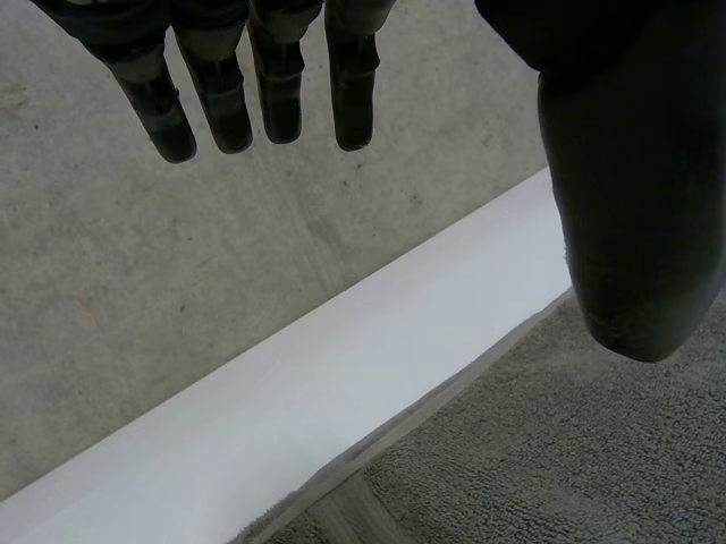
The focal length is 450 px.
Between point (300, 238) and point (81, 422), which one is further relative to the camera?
point (300, 238)

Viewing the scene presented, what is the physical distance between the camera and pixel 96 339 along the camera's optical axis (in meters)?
0.57

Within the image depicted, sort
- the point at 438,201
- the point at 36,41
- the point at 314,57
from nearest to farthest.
the point at 36,41
the point at 314,57
the point at 438,201

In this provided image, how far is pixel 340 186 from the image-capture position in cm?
71.7

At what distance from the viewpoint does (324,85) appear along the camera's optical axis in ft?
2.28

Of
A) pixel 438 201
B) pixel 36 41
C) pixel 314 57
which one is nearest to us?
pixel 36 41

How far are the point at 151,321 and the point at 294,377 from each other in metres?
0.23

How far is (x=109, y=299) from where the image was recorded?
0.57 meters

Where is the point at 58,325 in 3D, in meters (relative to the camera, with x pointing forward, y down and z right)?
(0.545, 0.062, -0.378)

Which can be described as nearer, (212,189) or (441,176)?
(212,189)

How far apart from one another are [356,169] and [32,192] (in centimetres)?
44.0

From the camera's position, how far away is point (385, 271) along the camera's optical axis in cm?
73.2

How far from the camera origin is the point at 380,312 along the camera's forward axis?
58.2 centimetres

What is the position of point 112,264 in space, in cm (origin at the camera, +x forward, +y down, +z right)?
(57.0, -1.4, -32.4)

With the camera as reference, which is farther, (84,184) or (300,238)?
(300,238)

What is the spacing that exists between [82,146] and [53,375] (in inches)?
11.27

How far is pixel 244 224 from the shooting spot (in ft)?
2.12

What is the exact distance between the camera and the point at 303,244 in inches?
27.21

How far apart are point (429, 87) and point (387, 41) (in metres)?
0.11

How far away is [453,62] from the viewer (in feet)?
2.65

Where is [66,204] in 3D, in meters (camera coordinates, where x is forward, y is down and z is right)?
(0.543, -0.088, -0.366)

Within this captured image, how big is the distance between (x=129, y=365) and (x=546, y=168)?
0.84m

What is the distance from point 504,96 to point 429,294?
1.695 feet
